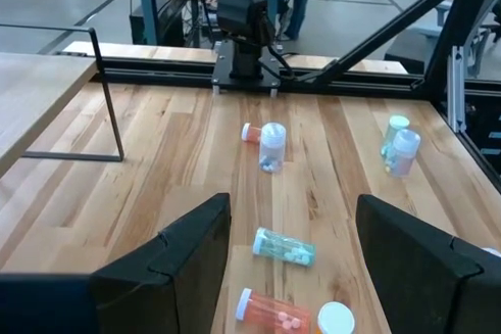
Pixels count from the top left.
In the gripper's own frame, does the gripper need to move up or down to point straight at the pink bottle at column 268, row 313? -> To aim directly at the pink bottle at column 268, row 313, the end effector must shift, in its own frame, down.
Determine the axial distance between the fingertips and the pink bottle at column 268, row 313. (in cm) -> The forward offset of the pink bottle at column 268, row 313 from the gripper's fingertips along the approach axis is 13.7 centimetres.
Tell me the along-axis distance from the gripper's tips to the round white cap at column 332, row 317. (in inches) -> Depth-wise, along the approach, the round white cap at column 332, row 317 lies in front of the fingers by 5.3 inches.
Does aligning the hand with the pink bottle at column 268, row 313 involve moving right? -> No.
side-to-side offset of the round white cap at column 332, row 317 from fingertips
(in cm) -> Taken left-right from the claw, the round white cap at column 332, row 317 is located 4.7 centimetres right.
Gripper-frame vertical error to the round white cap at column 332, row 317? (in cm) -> In the gripper's own frame, the vertical correction needed to align with the round white cap at column 332, row 317 is 18.9 centimetres down.
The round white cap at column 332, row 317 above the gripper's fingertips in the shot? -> No.
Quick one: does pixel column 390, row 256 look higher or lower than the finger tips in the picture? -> In the picture, pixel column 390, row 256 appears lower than the finger tips.
